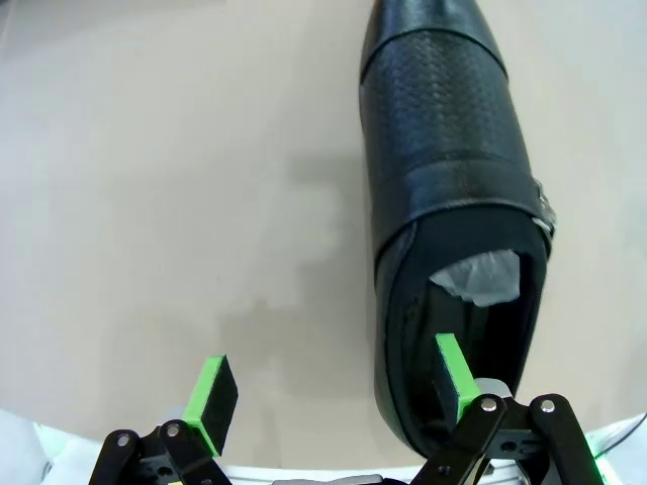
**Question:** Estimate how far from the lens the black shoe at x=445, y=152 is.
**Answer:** 13.5cm

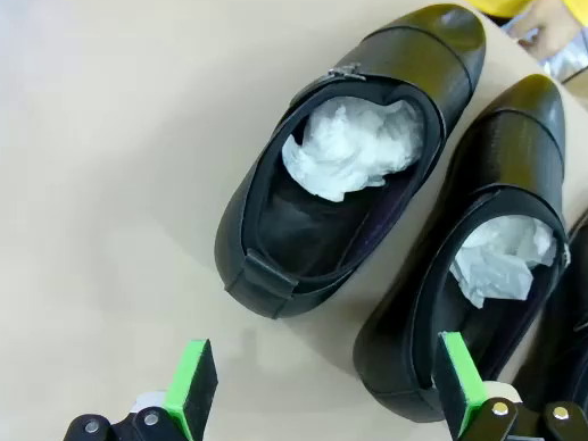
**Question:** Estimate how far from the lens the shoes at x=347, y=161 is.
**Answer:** 22.0cm

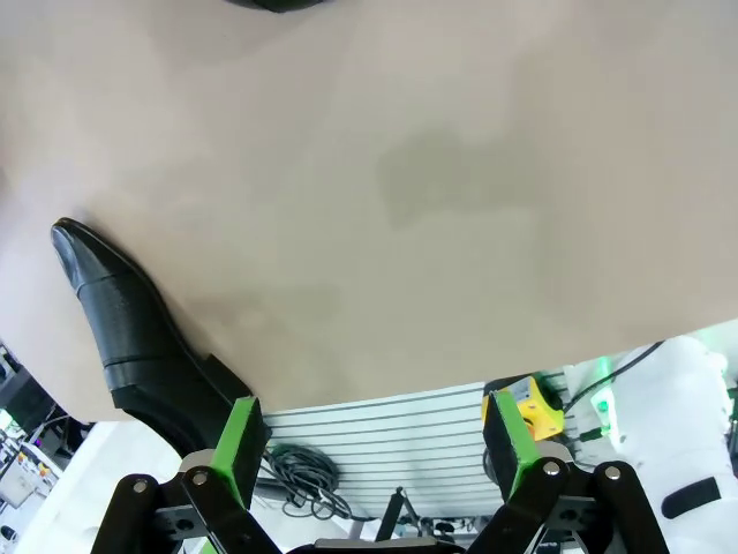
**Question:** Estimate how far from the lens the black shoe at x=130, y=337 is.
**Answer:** 31.9cm

